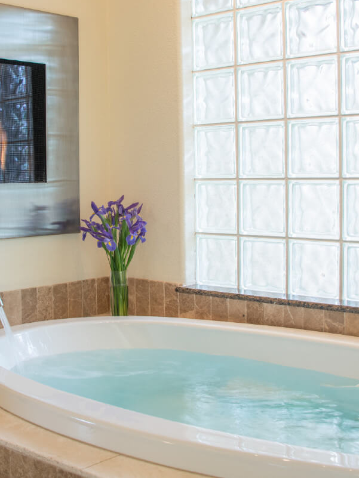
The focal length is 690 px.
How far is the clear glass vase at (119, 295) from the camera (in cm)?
294.3
